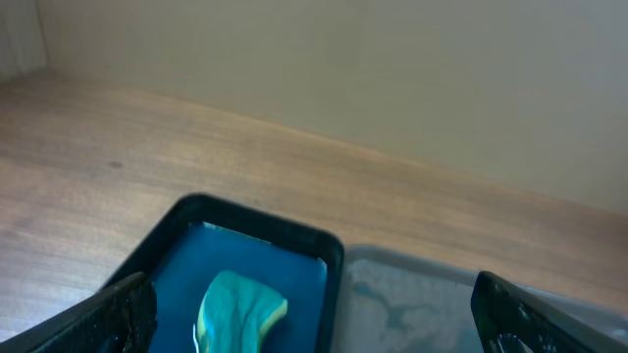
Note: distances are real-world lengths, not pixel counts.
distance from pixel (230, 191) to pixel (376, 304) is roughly 235 millimeters
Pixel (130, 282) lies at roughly 84 millimeters from the camera.
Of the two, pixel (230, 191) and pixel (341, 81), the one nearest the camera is pixel (230, 191).
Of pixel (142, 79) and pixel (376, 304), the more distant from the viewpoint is pixel (142, 79).
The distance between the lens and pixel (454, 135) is 592 millimeters.
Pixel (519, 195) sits 619 millimeters from the camera.
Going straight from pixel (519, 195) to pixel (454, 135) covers 182 millimeters.
